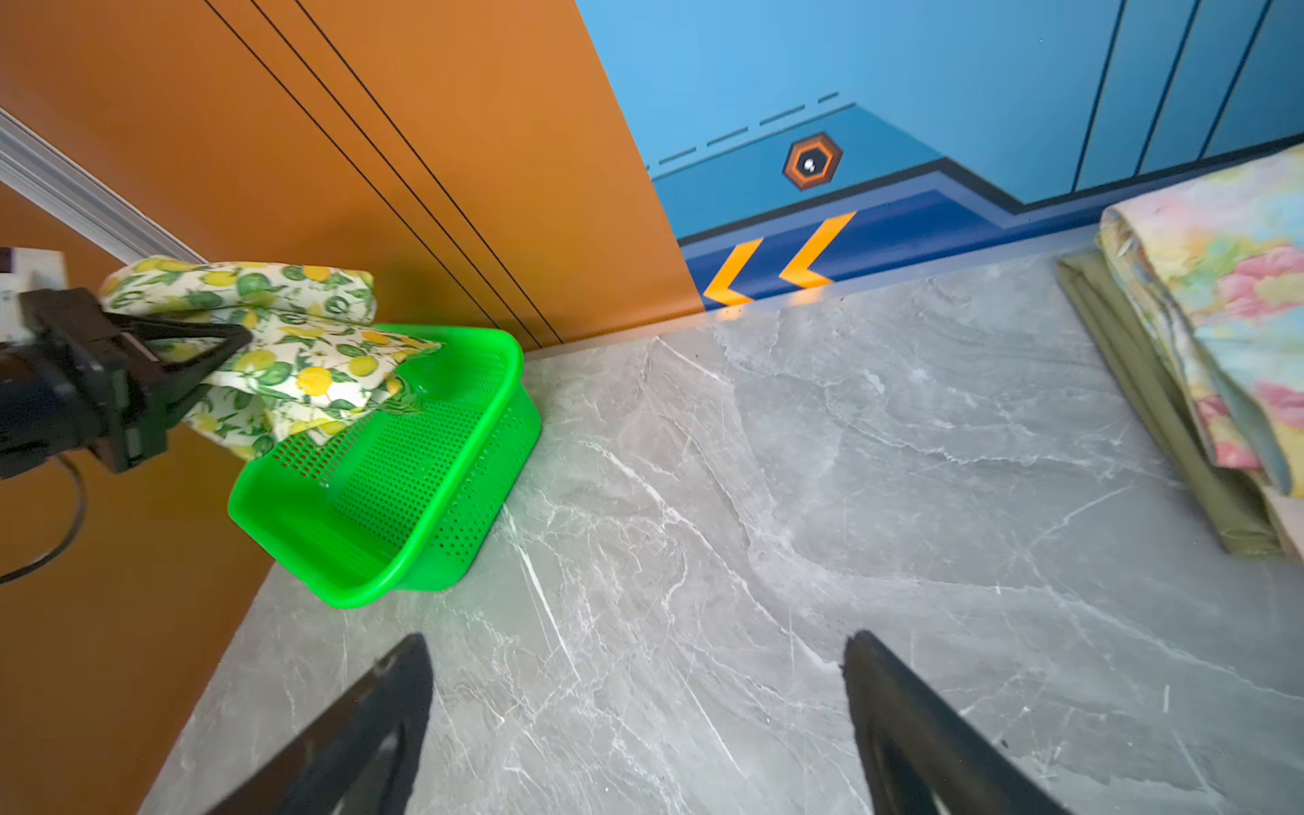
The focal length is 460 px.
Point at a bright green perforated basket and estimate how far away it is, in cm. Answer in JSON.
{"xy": [373, 513], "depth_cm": 55.3}
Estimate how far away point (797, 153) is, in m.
0.38
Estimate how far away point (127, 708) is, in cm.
49.2
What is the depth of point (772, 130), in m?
0.37
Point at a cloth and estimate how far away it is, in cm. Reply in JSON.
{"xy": [310, 377], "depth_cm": 35.2}
